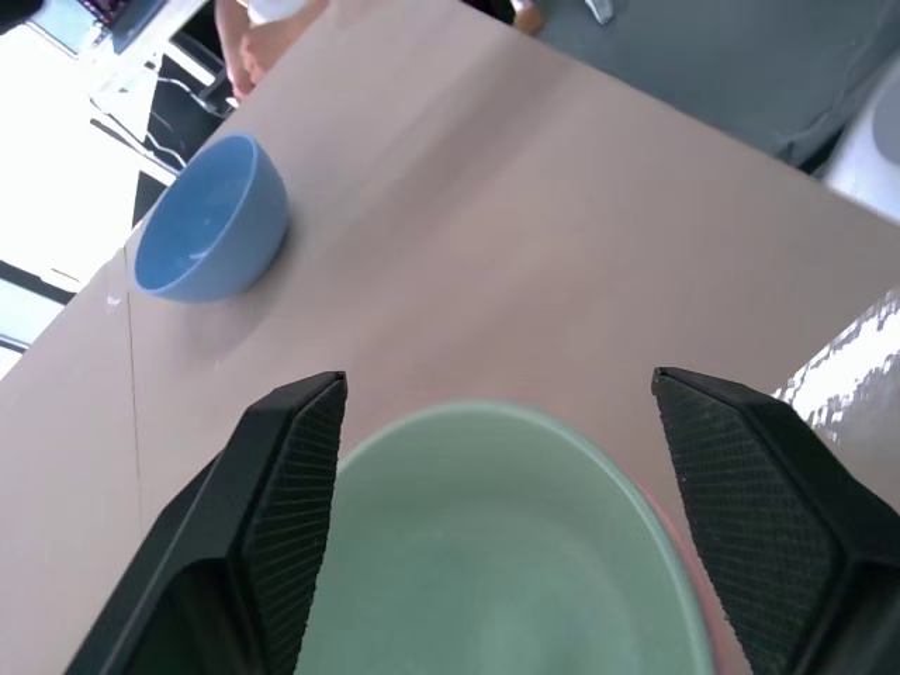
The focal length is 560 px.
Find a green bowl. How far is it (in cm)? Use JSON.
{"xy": [495, 549], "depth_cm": 18.7}
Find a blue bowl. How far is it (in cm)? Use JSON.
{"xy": [229, 252], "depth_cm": 36.3}
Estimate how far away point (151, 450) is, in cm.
39.6
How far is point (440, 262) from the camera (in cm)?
29.9
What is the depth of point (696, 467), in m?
0.087
